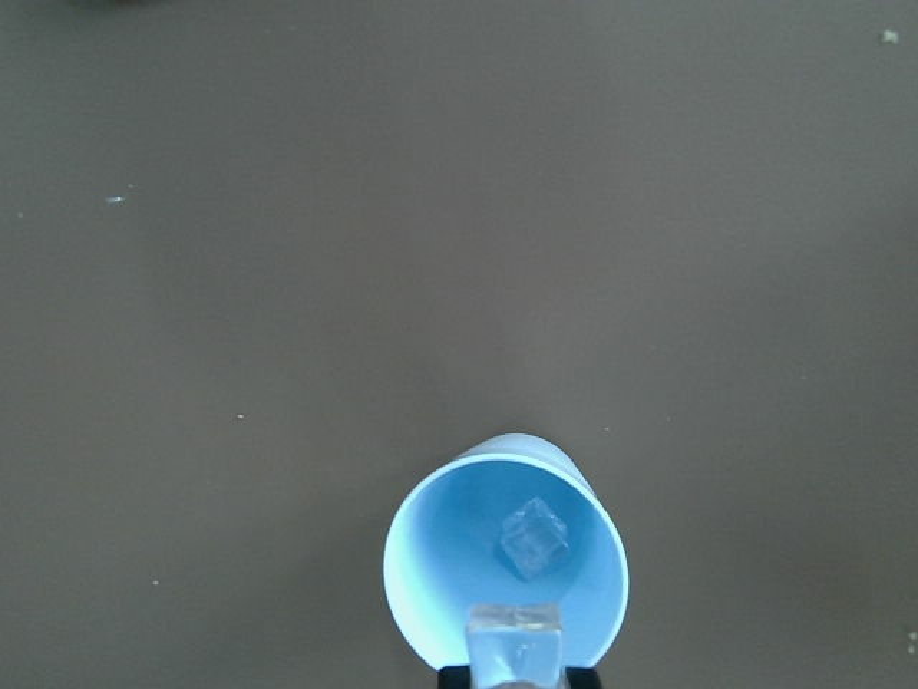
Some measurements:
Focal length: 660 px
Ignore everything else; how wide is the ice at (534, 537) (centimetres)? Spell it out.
Three centimetres
